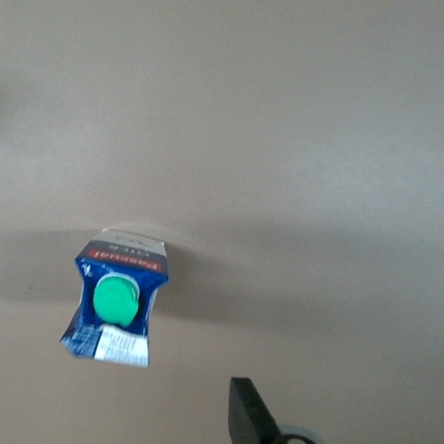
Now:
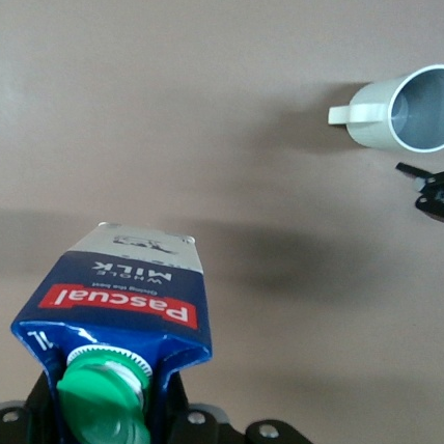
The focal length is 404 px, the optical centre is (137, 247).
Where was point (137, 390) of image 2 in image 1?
moved
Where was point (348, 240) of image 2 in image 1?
out of view
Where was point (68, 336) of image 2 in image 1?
moved
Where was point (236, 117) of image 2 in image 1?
[416, 235]
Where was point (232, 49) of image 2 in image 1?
[418, 168]
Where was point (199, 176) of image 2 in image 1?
[373, 292]
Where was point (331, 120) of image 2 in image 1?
out of view
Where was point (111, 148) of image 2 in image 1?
[284, 260]
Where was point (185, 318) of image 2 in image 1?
moved
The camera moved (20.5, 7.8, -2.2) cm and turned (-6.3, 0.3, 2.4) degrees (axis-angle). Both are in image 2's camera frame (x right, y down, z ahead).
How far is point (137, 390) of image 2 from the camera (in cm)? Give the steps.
In image 1: it moved, so can't triangulate
Depth by eye ≈ 12.0 cm
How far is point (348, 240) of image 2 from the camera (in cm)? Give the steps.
In image 1: out of view, so can't triangulate
Depth by eye ≈ 52.7 cm
